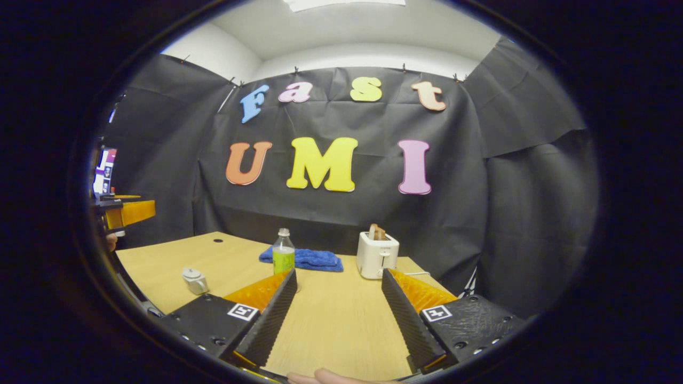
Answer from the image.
1. Pixel (414, 106) or the toaster at (376, 255): which one is farther away from the camera?
Pixel (414, 106) is the more distant one.
2. Determine whether pixel (414, 271) or pixel (465, 158) is closer to the camera.
pixel (414, 271)
3. How far from the toaster at (376, 255) is pixel (371, 170)?
My estimate is 45.1 centimetres.
4. Answer this for the image: pixel (442, 264) closer to the camera than pixel (246, 186)?
yes
